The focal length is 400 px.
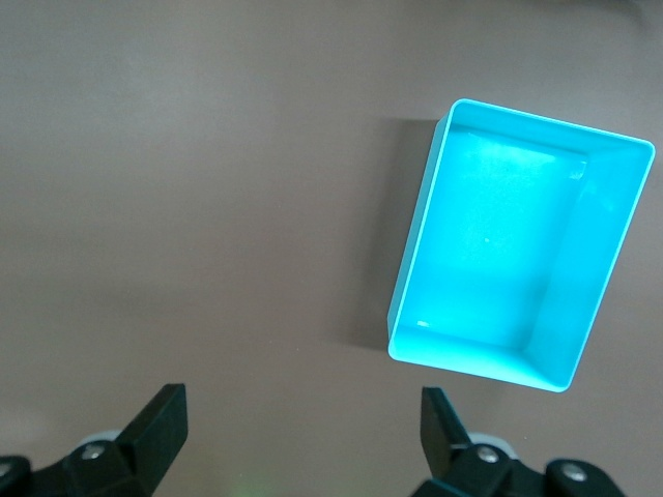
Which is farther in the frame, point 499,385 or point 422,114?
point 499,385

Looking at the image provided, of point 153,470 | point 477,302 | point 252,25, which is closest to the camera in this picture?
point 153,470

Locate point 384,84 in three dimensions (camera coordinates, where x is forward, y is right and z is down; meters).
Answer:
(0.536, 0.068, -0.223)

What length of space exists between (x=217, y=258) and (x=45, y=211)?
255 mm

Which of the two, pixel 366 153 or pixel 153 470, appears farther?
pixel 366 153

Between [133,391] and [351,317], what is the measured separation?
14.33 inches

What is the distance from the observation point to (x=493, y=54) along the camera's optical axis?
1.731ft

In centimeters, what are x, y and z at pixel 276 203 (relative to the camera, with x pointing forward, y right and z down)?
(56.8, -8.2, -6.6)

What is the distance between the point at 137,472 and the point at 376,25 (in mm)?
555

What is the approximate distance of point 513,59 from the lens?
1.735ft

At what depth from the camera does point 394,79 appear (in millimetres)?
535

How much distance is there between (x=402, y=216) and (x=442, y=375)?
0.835ft

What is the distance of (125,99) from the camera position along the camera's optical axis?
54.1 centimetres

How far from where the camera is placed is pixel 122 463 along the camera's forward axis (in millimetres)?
105

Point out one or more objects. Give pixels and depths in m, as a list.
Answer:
- bin (517, 249): 0.576 m

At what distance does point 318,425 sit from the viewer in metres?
0.634

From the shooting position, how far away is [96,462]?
102 millimetres

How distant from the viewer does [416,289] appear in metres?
0.590
